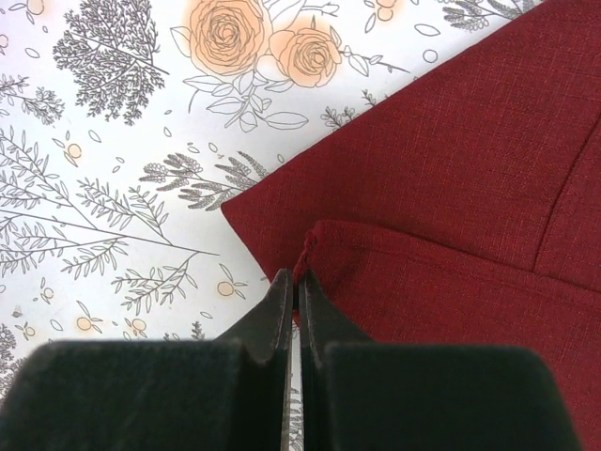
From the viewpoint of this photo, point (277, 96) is 17.6 cm away.
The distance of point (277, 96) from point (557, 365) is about 18.8 cm.
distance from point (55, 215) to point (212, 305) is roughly 9.9 cm
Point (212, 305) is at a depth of 19.8 cm.
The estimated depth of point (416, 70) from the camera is 16.7 cm.
